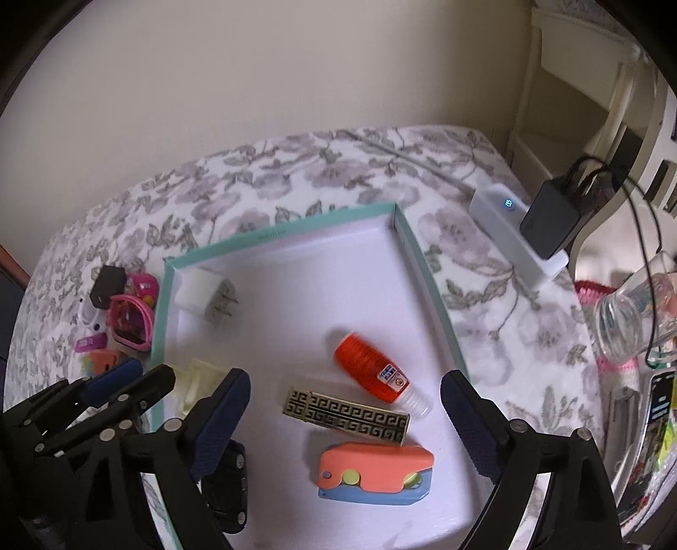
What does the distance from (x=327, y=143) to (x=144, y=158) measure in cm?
38.3

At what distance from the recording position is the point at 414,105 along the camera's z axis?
13.06 inches

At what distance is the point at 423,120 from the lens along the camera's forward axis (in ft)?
1.160

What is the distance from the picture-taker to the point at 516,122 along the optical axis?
1.014 feet

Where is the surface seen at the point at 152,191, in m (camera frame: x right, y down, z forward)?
(-0.346, -0.194, 0.350)

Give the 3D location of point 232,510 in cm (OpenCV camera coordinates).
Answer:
(-7.2, 13.8, 11.6)

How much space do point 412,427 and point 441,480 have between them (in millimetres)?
47

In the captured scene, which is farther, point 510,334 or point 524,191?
point 524,191

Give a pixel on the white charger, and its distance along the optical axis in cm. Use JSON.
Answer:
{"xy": [207, 296], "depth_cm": 19.3}

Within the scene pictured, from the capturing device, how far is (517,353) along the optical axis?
0.571 ft

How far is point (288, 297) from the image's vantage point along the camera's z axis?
0.215m

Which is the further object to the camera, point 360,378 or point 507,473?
point 360,378

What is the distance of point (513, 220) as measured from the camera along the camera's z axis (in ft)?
0.661

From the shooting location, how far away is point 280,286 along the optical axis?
0.724 ft

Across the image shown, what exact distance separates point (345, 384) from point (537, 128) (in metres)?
0.538

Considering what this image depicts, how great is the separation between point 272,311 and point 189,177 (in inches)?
12.41

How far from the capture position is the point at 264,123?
0.346 meters
